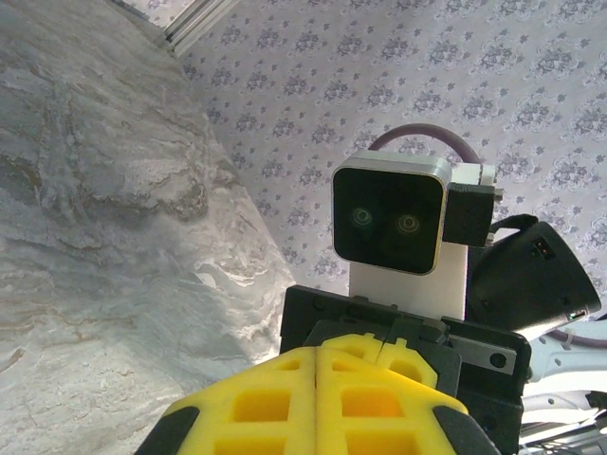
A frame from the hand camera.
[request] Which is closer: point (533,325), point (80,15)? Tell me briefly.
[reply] Point (533,325) is nearer.
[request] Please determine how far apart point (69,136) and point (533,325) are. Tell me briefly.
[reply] 461 millimeters
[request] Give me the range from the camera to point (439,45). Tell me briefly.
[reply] The camera is 651 millimeters from point (439,45).
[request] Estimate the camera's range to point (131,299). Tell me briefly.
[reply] The camera is 368 millimeters from point (131,299).
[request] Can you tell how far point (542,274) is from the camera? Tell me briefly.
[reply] Around 193 millimeters.
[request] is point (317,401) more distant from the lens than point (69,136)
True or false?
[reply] False
